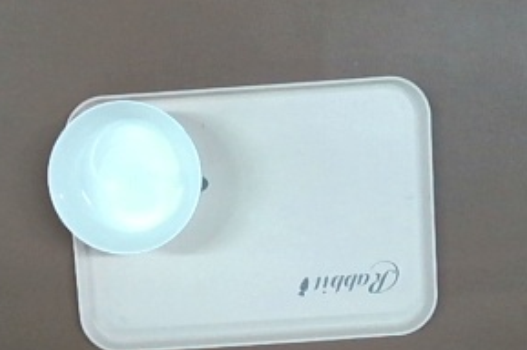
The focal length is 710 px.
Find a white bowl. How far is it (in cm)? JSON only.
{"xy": [124, 179], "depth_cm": 58.5}
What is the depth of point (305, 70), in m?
0.592
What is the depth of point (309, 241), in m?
0.604
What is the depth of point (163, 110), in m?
0.595
